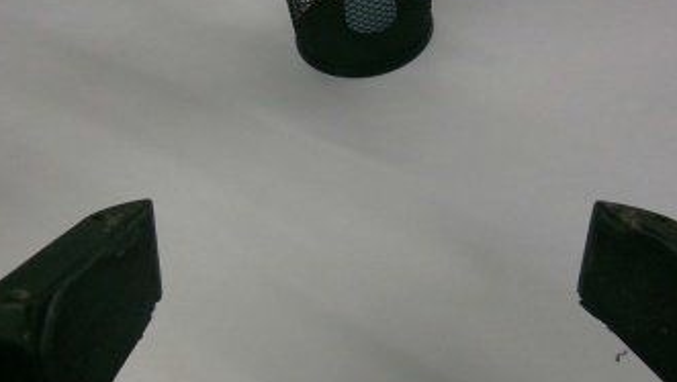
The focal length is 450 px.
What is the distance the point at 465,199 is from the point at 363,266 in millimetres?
55

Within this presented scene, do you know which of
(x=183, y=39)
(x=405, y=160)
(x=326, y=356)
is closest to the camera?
(x=326, y=356)

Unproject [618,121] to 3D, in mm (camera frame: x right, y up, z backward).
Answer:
(131, 33, -209)

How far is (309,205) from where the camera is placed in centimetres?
20.9

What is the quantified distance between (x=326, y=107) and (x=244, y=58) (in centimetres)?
7.1

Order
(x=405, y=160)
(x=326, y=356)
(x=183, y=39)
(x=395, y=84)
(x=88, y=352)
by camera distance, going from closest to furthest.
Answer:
(x=88, y=352), (x=326, y=356), (x=405, y=160), (x=395, y=84), (x=183, y=39)

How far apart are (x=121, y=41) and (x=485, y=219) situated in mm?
267

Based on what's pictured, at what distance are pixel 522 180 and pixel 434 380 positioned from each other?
95 mm

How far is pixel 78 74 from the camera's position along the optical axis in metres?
0.290

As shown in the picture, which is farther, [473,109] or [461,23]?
[461,23]

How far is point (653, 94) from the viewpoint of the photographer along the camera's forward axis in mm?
214

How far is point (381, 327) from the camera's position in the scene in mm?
174

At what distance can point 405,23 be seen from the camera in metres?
0.232

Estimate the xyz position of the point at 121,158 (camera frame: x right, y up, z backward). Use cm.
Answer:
(-12.0, 1.8, -24.3)

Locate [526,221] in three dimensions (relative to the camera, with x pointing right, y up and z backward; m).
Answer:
(0.079, -0.013, -0.189)

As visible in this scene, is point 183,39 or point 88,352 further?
point 183,39

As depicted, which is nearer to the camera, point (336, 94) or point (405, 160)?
point (405, 160)

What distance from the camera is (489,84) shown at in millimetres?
233

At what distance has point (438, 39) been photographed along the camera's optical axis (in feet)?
0.842

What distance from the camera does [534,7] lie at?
26.0cm

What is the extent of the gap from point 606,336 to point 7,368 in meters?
0.176

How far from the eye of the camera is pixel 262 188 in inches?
8.58

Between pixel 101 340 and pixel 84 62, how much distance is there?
11.42 inches
